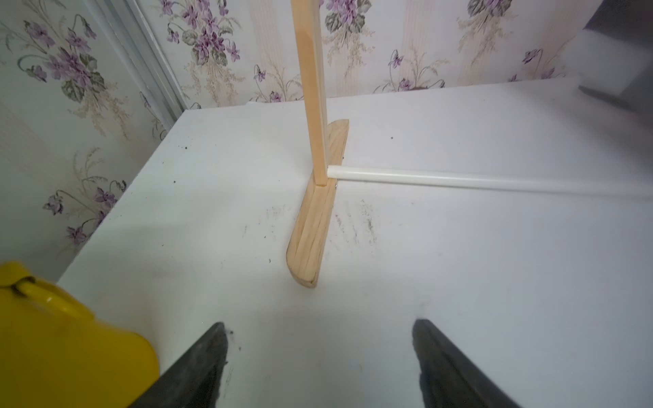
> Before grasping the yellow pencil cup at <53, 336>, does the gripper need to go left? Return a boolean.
true
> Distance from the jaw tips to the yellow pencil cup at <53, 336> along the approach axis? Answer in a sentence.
Counting only the direction the gripper points, the yellow pencil cup at <53, 336> is ahead of the jaw tips by 0.6 cm.
